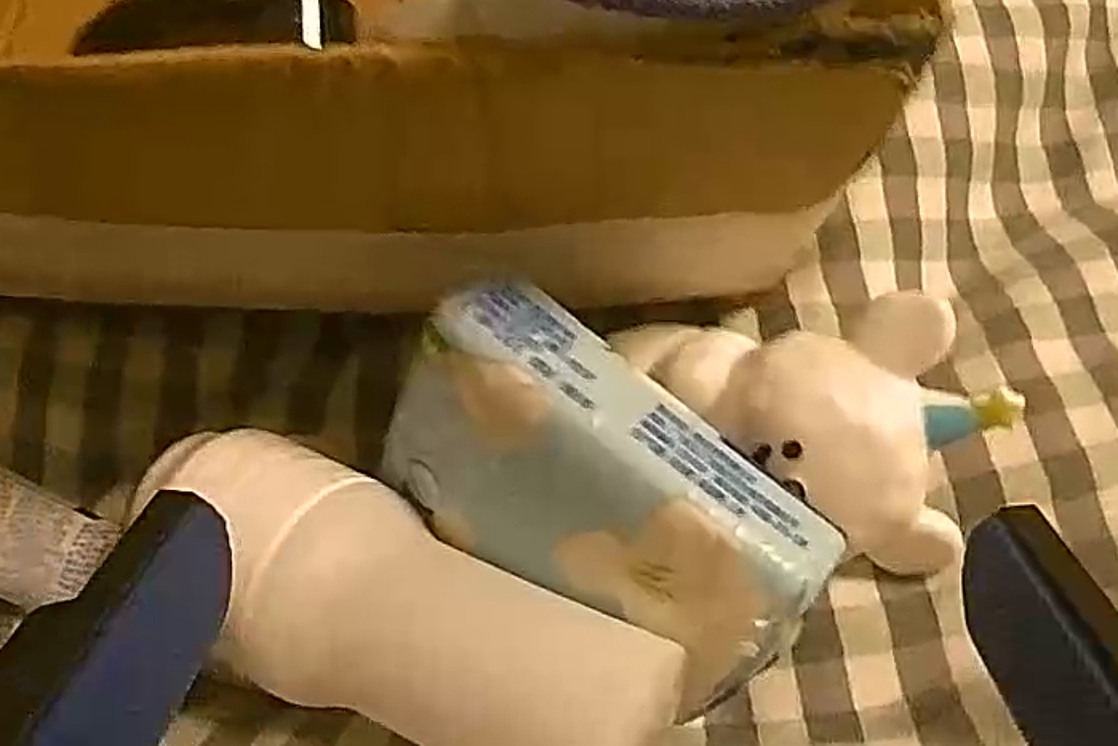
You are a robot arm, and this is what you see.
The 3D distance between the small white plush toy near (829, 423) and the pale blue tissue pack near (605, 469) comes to 40 millimetres.
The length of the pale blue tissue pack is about 81 millimetres.
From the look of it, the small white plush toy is 164 millimetres from the camera.
